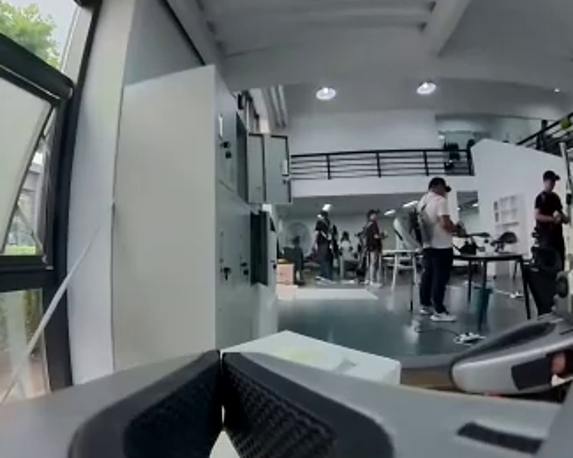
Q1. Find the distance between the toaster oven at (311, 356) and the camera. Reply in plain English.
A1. Judging by eye, the toaster oven at (311, 356) is 15.8 inches from the camera.

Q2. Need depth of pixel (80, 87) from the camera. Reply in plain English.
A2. Pixel (80, 87) is at a depth of 34.3 inches.

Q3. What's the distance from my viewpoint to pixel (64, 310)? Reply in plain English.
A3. The camera is separated from pixel (64, 310) by 32.2 inches.

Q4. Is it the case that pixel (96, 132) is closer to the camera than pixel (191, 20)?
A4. Yes.

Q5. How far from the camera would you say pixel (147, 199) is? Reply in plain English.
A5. From the lens, pixel (147, 199) is about 32.9 inches away.

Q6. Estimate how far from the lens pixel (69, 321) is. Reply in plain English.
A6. Along the camera's viewing axis, pixel (69, 321) is 32.5 inches out.

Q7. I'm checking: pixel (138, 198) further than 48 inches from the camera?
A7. No.

